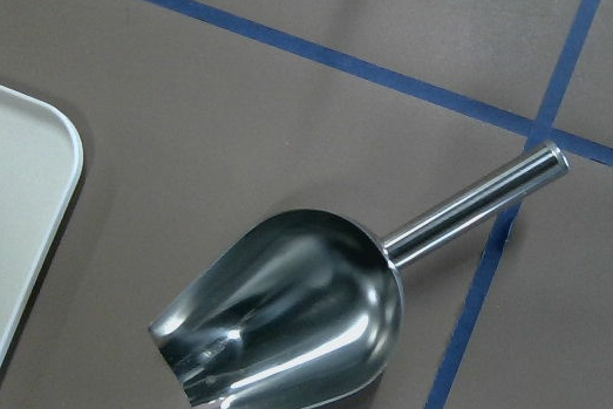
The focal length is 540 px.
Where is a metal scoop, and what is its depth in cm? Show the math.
Location: (288, 326)
Endpoints: (179, 378), (567, 164)
Span in pixels = sqrt((567 - 179)^2 + (378 - 164)^2) = 443 px
Real span: about 23.9 cm
Depth = focal length * real span / span in pixels = 540 * 23.9 / 443 = 29.1 cm
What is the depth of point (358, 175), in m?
0.314
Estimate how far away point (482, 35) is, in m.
0.313
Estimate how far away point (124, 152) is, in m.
0.326
